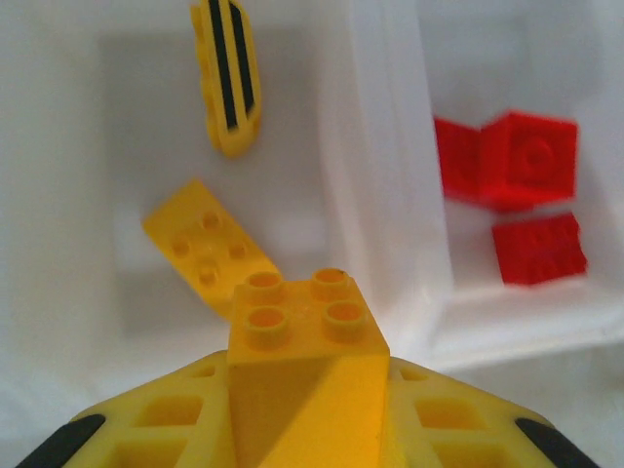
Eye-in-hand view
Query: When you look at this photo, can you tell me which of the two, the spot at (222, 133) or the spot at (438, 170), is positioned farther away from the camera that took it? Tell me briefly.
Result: The spot at (222, 133).
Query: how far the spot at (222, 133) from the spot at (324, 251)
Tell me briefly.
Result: Close to 7.3 centimetres.
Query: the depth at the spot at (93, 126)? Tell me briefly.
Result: Looks like 17.7 centimetres.
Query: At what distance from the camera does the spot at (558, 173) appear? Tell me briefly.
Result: Roughly 15.1 centimetres from the viewpoint.
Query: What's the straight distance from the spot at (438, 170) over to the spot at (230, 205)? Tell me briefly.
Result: Around 10.2 centimetres, point to point.
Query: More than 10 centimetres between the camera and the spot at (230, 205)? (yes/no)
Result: yes
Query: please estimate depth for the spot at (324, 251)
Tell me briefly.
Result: It's roughly 18.7 centimetres from the lens.
